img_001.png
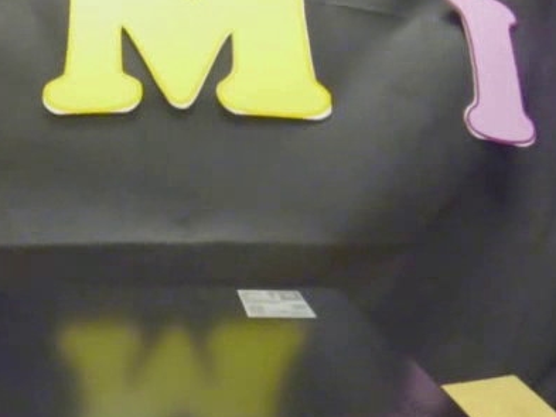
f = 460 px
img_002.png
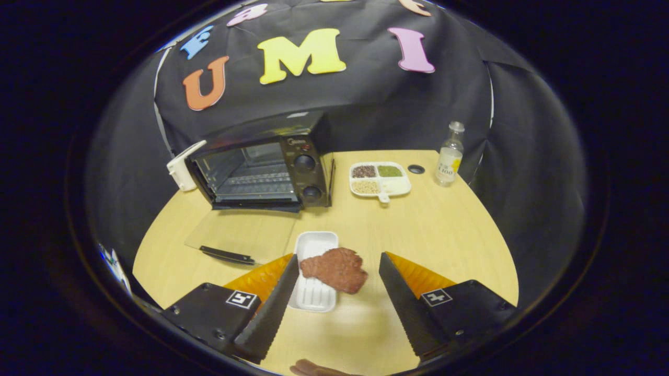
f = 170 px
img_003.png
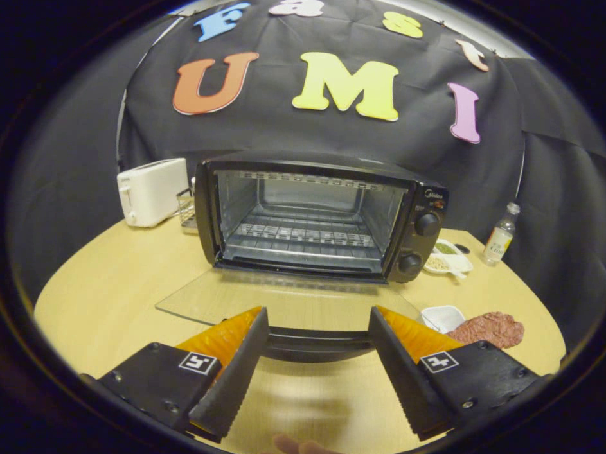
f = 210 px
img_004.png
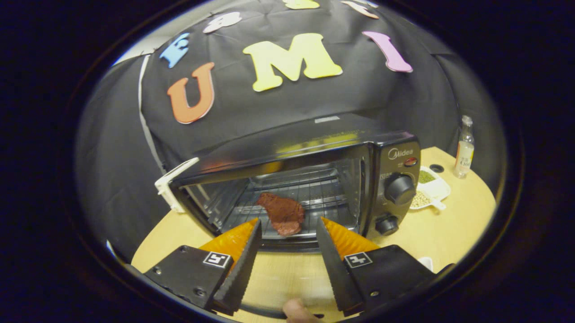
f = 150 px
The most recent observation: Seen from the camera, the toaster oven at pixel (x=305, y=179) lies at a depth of 14.1 inches.
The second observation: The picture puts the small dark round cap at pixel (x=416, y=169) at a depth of 19.4 inches.
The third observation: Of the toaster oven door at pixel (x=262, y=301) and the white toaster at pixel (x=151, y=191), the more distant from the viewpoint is the white toaster.
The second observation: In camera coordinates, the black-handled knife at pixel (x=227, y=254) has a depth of 9.1 inches.
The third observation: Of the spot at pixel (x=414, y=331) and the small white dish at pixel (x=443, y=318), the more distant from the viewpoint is the small white dish at pixel (x=443, y=318).
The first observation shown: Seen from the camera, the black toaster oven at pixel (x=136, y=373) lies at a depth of 7.7 inches.
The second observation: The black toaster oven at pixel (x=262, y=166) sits 19.3 inches from the camera.
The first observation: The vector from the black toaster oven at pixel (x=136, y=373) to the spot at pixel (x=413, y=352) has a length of 22.1 inches.
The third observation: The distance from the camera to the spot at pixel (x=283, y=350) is 5.0 inches.
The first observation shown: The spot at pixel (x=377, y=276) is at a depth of 24.1 inches.
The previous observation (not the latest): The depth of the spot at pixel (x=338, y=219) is 17.6 inches.
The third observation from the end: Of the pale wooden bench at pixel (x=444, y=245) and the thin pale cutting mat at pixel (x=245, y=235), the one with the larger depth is the thin pale cutting mat.
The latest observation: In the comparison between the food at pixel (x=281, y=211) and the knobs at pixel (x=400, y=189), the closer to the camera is the knobs.
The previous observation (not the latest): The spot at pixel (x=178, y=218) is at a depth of 20.1 inches.
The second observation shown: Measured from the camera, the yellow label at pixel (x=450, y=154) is 13.7 inches away.
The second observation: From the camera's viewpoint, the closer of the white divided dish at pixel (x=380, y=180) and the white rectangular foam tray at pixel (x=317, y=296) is the white rectangular foam tray.
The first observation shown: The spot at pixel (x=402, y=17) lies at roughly 23.7 inches from the camera.
